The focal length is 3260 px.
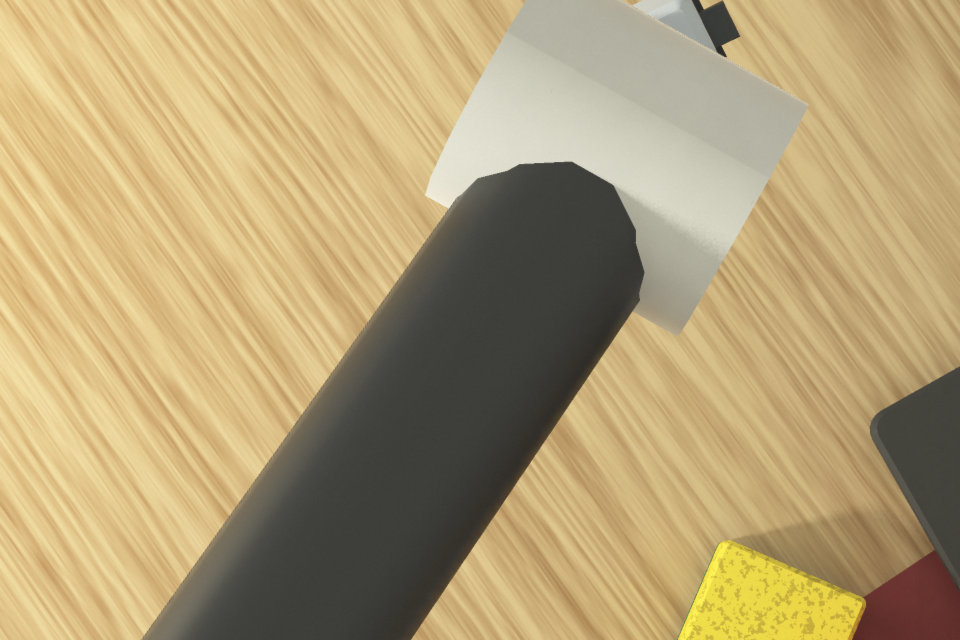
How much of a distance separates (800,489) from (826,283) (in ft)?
0.299

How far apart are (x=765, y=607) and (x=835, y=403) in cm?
10.1

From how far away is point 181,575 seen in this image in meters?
1.421

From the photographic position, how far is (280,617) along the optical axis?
0.909 meters

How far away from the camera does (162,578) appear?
4.662 feet

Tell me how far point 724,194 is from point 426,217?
0.476 meters

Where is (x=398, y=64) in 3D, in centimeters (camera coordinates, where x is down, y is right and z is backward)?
(-11.3, -3.6, -144.0)

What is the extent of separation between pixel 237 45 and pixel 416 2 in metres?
0.081

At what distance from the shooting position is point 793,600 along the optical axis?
4.545 feet

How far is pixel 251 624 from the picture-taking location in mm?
907

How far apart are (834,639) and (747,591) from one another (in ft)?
0.138

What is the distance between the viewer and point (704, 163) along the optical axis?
96.9cm

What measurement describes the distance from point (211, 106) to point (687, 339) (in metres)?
0.233

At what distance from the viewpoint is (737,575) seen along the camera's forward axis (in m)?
1.386

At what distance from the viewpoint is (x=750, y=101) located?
98.2 cm

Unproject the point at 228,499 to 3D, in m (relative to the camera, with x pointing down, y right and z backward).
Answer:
(0.078, -0.110, -1.424)

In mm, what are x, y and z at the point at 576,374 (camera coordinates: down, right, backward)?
(16, 29, -968)

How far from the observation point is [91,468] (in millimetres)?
1425
